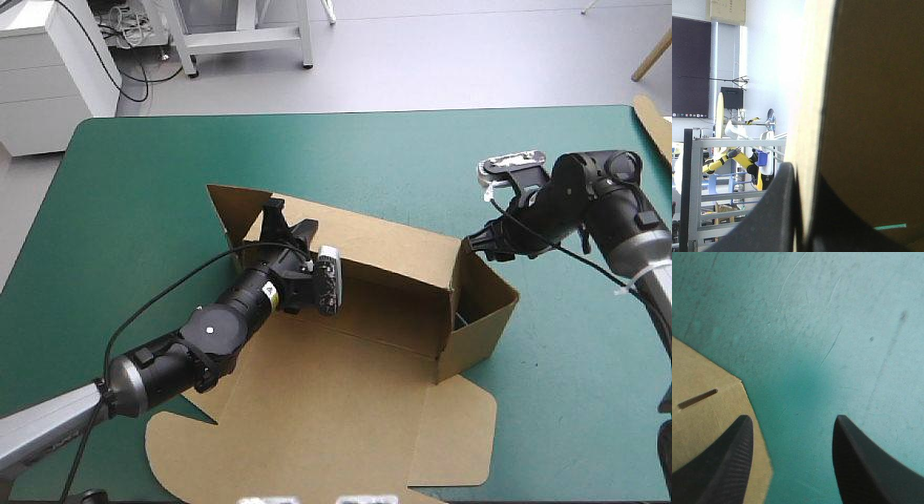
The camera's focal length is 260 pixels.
Tell me how far into the scene the teal-green cover at <857, 331> sits, measured from the camera.
A. 25.8 cm B. 12.6 cm
A
How much distance separates the camera from pixel <838, 382>?
A. 17.8 cm B. 12.1 cm C. 26.4 cm D. 8.2 cm
C
Pixel <714, 340> — depth?
A. 13.1 cm B. 104.4 cm C. 26.2 cm D. 52.2 cm
C
